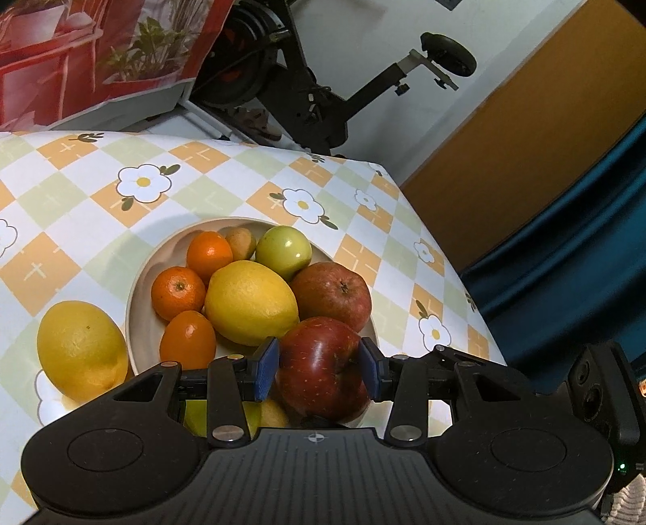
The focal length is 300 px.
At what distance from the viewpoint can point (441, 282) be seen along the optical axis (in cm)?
41.4

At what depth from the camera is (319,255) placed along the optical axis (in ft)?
0.900

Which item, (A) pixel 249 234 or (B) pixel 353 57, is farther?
(B) pixel 353 57

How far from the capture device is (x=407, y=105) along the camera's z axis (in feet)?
3.651

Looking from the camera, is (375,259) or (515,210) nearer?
(375,259)

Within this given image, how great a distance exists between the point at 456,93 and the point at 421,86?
154 mm

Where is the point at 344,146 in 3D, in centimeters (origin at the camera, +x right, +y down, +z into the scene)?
(13.1, -59.6, 133.2)

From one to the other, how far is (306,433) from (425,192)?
80.5cm

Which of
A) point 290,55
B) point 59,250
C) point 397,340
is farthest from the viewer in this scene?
point 290,55

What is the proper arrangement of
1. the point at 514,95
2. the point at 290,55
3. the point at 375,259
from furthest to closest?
1. the point at 290,55
2. the point at 514,95
3. the point at 375,259

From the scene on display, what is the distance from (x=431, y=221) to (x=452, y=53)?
529 mm

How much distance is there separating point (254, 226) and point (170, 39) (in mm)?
900

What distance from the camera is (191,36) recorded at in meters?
0.719

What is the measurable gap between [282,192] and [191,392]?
0.939 ft

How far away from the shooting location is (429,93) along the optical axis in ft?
3.427

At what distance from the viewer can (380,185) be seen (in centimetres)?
49.4

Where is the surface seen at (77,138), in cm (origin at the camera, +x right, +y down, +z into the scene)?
(-26.0, -14.6, 22.7)

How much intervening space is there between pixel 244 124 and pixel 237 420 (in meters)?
1.350

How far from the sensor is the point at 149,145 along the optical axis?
0.276 m

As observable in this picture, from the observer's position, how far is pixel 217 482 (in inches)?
1.78

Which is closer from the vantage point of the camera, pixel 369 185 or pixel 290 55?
pixel 369 185

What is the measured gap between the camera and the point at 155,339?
177 millimetres

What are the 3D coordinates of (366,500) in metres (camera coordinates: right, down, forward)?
(0.009, 0.040, 0.042)
